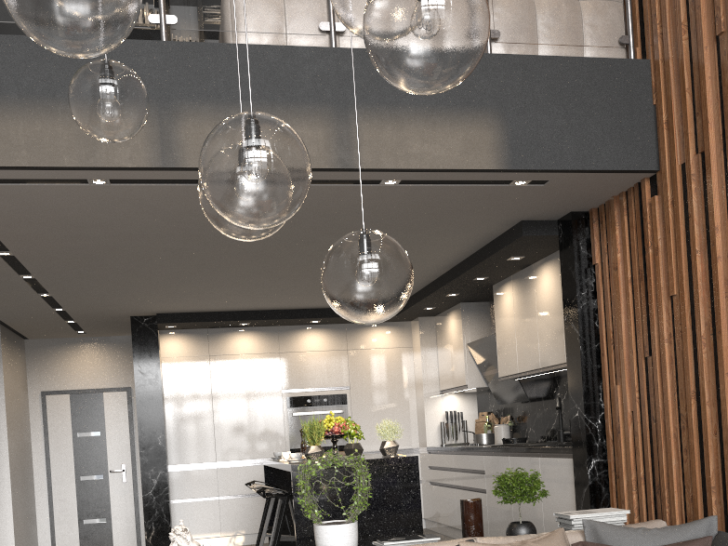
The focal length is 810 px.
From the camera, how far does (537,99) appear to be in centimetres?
452

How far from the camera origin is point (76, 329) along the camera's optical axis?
882 centimetres

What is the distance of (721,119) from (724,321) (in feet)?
3.15

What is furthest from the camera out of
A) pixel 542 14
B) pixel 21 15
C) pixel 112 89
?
pixel 542 14

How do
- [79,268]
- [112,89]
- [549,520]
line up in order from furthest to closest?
[79,268] > [549,520] > [112,89]

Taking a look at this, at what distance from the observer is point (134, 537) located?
8.96 meters

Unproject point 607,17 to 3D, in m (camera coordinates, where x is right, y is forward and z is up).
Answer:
(1.33, 4.79, 1.36)

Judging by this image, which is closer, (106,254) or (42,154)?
(42,154)

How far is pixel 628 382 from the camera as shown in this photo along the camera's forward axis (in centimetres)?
481

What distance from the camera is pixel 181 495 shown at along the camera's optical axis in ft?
26.9

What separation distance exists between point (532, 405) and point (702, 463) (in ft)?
10.7

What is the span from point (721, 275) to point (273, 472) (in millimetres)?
4725

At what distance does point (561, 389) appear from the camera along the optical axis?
6773 millimetres

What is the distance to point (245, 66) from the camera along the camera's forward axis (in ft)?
13.8

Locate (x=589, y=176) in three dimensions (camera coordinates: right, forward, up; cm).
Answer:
(123, 462, 51)

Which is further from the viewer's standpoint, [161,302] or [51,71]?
[161,302]

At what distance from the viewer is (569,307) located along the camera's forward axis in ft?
17.4

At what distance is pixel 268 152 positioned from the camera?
1.71 m

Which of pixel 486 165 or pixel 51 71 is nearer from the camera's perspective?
pixel 51 71

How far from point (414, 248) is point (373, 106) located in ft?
6.18

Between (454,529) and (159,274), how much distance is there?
3737mm

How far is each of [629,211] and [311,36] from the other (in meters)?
2.03

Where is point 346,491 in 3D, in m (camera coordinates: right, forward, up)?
(-0.12, 5.44, -1.49)
